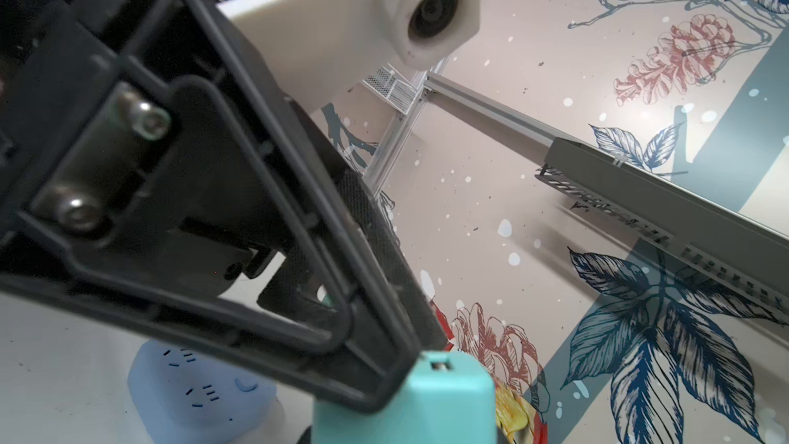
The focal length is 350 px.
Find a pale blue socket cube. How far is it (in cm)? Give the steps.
Position in the image: (193, 401)
Edges: (127, 384), (252, 429)
Apparent size = √((252 - 127)² + (429 - 384)²) = 133 px
True size ≈ 10.4 cm
Depth = focal length · true size / apparent size = 350 · 10.4 / 133 = 27.4 cm
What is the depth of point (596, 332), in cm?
58.1
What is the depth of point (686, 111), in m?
0.553
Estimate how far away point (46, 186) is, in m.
0.065
